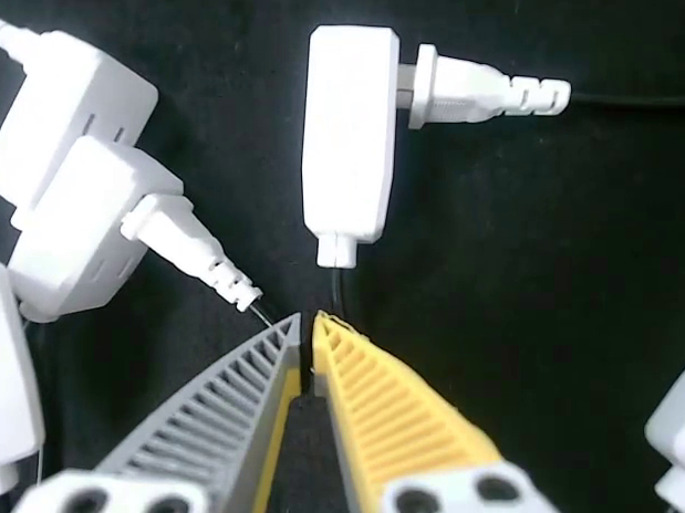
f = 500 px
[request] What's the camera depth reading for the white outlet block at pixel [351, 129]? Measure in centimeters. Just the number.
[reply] 11.1
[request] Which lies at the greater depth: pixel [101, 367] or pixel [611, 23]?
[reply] pixel [101, 367]
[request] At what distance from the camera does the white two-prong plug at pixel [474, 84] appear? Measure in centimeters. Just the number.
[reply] 11.7
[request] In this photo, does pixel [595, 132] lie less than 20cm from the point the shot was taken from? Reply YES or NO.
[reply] YES
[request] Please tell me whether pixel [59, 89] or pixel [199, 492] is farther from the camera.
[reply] pixel [59, 89]
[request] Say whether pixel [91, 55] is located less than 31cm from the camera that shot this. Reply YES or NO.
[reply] YES
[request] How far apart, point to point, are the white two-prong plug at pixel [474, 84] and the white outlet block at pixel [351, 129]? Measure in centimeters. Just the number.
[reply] 3.1
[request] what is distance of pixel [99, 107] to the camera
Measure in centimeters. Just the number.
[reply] 13.8
